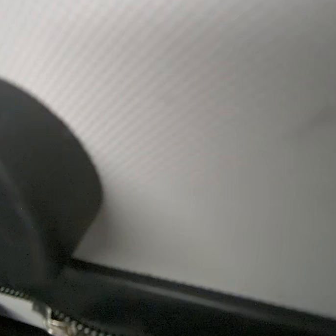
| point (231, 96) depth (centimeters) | 4.7 |
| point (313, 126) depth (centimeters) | 4.7 |
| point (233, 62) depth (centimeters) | 4.5 |
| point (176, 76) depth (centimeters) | 4.7 |
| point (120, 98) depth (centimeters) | 5.0 |
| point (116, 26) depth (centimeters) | 4.5 |
